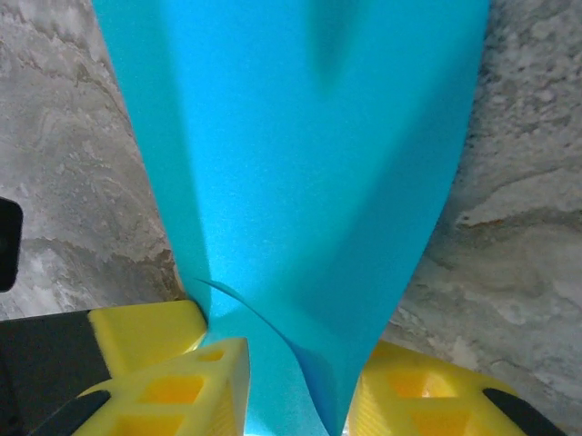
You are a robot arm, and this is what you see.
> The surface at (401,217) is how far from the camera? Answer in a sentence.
The distance between the lens and the surface at (401,217) is 7.6 cm.
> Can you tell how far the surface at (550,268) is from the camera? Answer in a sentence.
Looking through the camera, the surface at (550,268) is about 6.3 cm away.
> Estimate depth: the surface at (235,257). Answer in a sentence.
The estimated depth of the surface at (235,257) from the camera is 11.7 cm.
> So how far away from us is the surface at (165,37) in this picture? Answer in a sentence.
Looking through the camera, the surface at (165,37) is about 10.0 cm away.
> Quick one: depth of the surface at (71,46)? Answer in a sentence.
The z-distance from the camera to the surface at (71,46) is 13.9 cm.
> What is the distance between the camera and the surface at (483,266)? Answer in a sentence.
Measured from the camera, the surface at (483,266) is 7.1 cm away.
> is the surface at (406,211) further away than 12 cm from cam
No.
